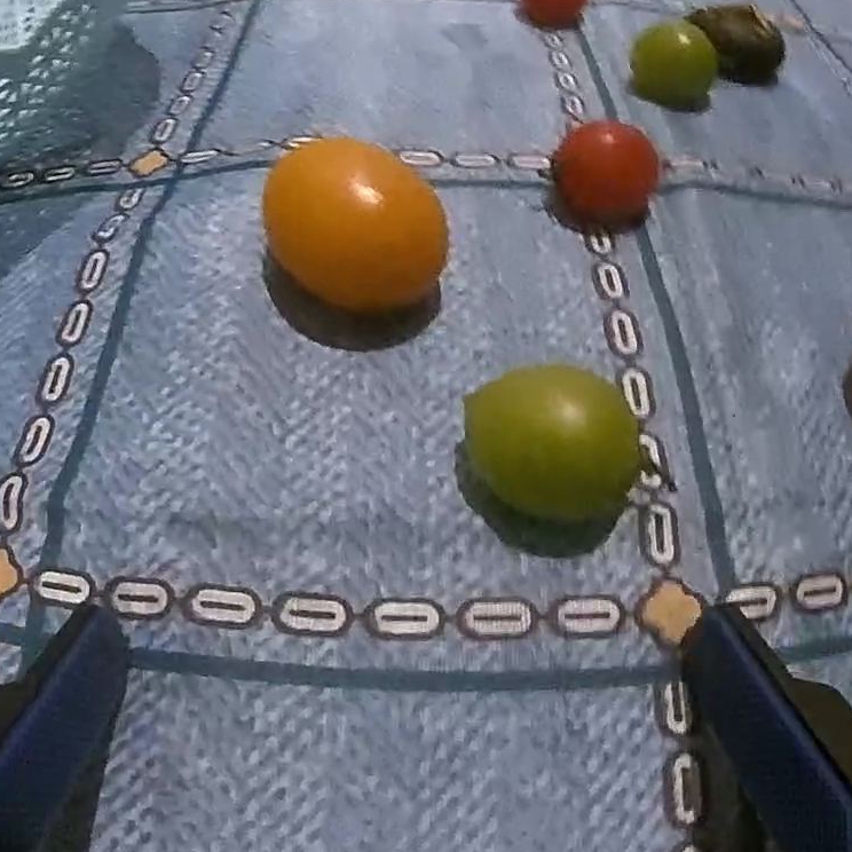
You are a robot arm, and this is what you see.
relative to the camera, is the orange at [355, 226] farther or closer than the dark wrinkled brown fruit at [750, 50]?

Closer

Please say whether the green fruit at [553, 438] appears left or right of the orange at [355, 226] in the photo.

Right

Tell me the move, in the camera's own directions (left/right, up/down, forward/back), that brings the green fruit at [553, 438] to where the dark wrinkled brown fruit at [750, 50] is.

4.0 inches to the right, 5.3 inches up, 3.8 inches forward

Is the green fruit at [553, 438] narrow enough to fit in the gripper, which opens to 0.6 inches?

No

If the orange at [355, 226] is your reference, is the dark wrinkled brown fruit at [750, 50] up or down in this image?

Up

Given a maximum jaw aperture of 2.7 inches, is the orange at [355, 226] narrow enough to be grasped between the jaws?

Yes

